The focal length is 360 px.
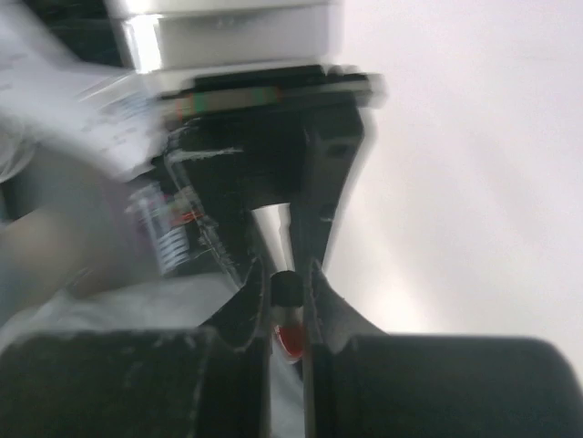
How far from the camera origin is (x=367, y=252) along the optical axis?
1.578ft

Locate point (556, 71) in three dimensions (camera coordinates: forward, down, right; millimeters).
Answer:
(362, -156, 271)

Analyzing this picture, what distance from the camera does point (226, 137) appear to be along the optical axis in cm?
12.7

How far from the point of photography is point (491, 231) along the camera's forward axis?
1.355 ft

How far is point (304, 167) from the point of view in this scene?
0.144 m

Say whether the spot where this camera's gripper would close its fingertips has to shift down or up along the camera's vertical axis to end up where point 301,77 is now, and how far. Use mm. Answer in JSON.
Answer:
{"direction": "up", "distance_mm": 72}

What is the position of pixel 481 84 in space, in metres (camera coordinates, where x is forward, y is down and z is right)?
(0.394, -0.156, 0.211)

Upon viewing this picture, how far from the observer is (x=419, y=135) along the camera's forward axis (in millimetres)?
433

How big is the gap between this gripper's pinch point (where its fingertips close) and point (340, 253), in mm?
351

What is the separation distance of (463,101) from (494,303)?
0.791 ft

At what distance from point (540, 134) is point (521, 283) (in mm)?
168

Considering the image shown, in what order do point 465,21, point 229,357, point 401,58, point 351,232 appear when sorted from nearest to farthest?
1. point 229,357
2. point 465,21
3. point 401,58
4. point 351,232

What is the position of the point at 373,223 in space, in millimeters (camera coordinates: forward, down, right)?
(474, -1, 107)

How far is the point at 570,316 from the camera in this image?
398 millimetres

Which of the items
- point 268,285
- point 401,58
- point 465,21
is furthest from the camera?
point 401,58

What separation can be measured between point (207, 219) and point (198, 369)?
0.113 metres

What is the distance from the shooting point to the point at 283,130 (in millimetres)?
132

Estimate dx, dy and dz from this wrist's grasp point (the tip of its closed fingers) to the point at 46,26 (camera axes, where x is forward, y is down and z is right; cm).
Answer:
(0.9, -10.6, -10.9)

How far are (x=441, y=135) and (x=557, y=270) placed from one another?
200mm

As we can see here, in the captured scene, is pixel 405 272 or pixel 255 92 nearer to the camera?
pixel 255 92

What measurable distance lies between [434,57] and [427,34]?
2.9 centimetres

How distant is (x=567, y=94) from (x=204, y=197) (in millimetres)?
409

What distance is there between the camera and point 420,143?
0.434 m

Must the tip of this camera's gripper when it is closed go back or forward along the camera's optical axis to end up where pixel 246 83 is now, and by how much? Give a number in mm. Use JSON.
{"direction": "back", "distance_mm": 21}

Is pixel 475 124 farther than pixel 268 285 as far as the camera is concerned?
Yes

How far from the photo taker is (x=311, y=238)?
165 mm
